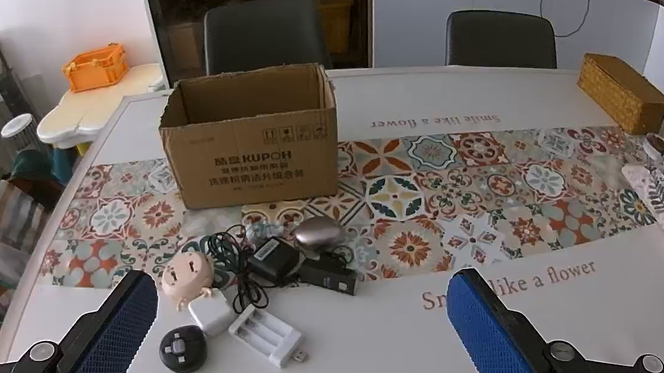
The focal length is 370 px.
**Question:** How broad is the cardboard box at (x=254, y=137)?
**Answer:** Roughly 22.7 centimetres.

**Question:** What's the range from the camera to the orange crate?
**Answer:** 150.5 centimetres or so.

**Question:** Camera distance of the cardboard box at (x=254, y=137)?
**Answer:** I'd say 46.4 centimetres.

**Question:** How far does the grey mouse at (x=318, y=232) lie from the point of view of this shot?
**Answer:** The camera is 46.5 centimetres from the grey mouse at (x=318, y=232).

